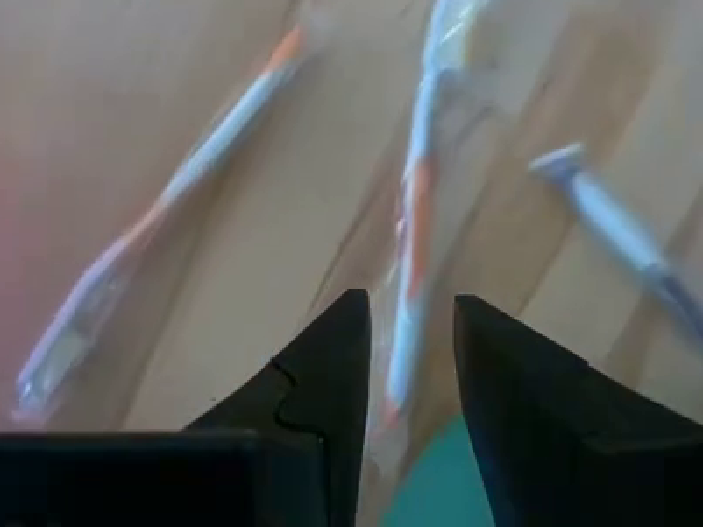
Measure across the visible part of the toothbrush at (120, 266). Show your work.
Actual size ≈ 19.5 cm
Opposite edges: (18, 407), (295, 26)
Size in the image = √((295 − 18)² + (407 − 26)²) = 471 px
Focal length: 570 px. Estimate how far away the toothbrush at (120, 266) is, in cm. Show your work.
Depth = focal length × actual size ÷ size in the image = 570 × 19.5 ÷ 471 = 23.6 cm
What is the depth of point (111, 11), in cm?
21.5
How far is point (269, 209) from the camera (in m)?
0.233
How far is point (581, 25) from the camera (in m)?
0.225
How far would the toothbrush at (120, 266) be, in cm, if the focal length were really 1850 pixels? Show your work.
Depth = focal length × actual size ÷ size in the image = 1850 × 19.5 ÷ 471 = 76.6 cm
